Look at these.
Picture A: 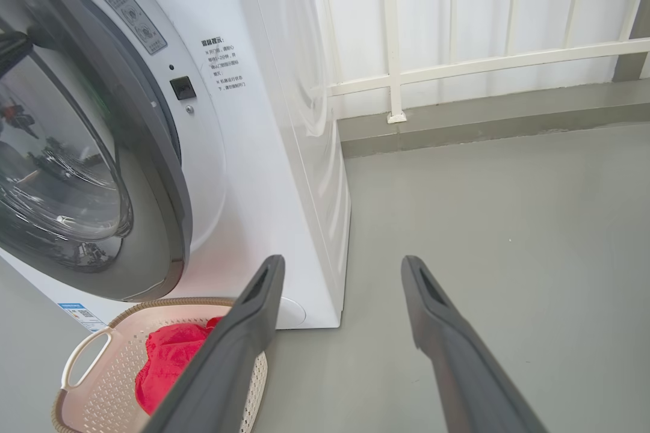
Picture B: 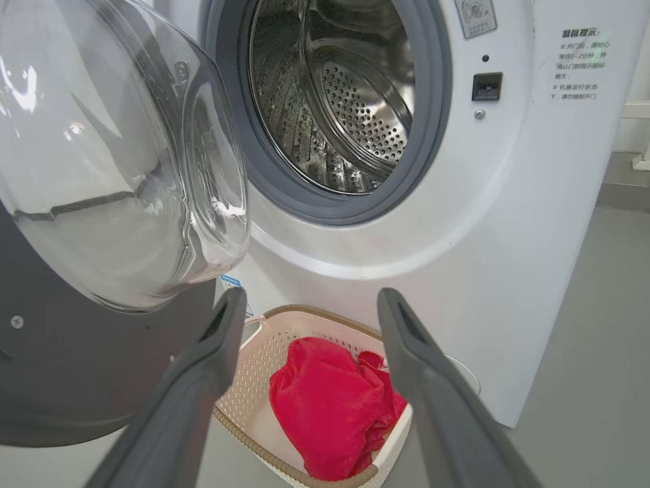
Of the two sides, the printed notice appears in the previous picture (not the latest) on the left.
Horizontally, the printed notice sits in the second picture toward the right.
